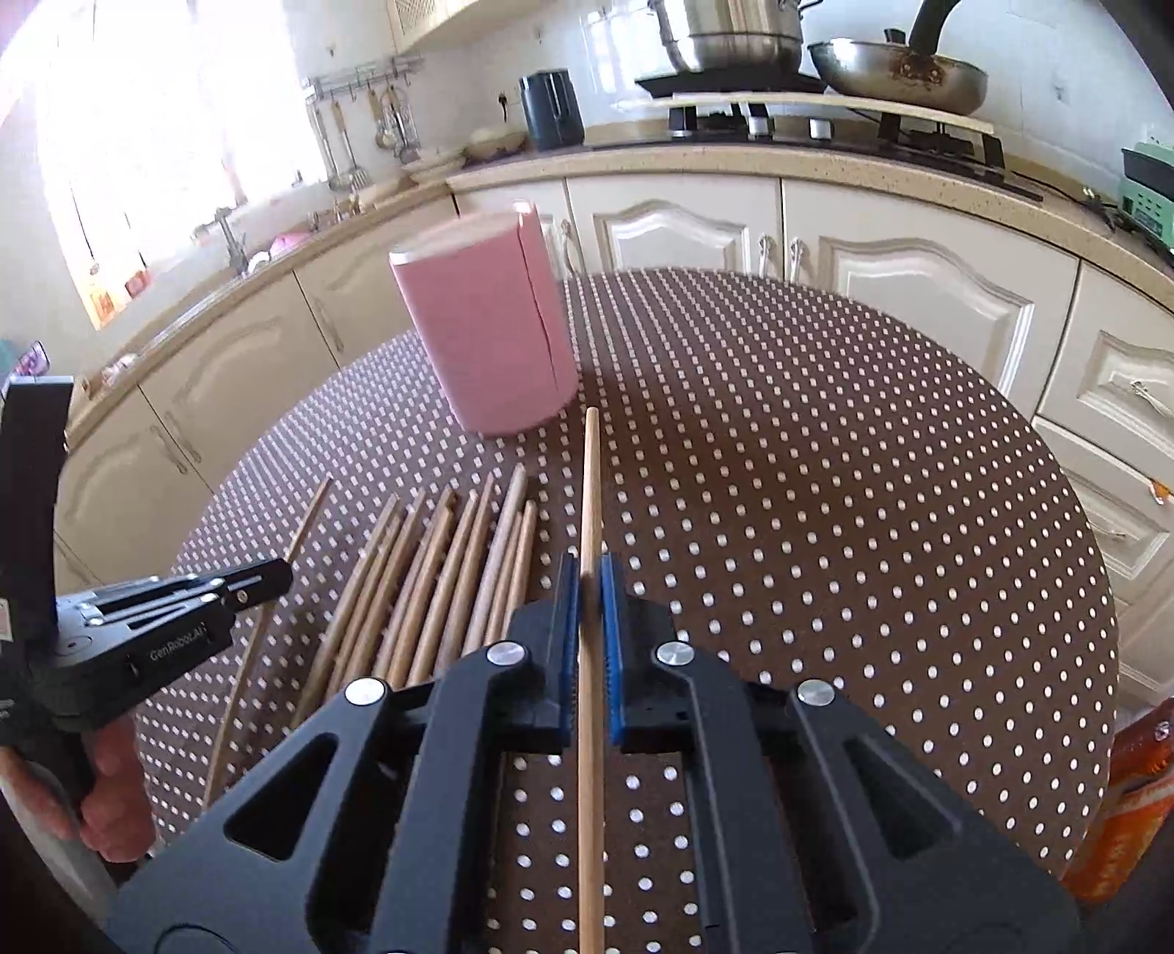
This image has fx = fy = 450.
The pink cylindrical holder at column 483, row 296 narrower than 4 centimeters? True or false?
false

For reaching the chopstick at column 315, row 505, does the pink cylindrical holder at column 483, row 296 go up or down in the picture?
down

